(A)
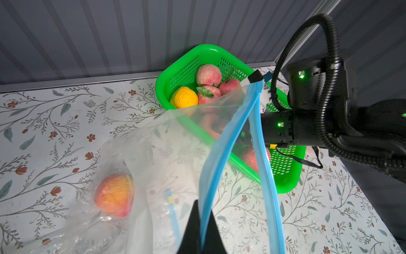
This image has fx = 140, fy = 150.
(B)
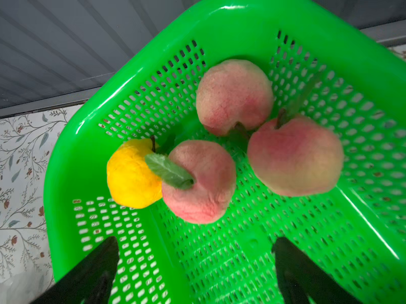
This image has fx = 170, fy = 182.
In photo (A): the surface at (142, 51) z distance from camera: 38.3 centimetres.
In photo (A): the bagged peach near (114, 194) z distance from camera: 25.6 centimetres.
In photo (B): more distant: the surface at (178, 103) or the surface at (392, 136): The surface at (178, 103).
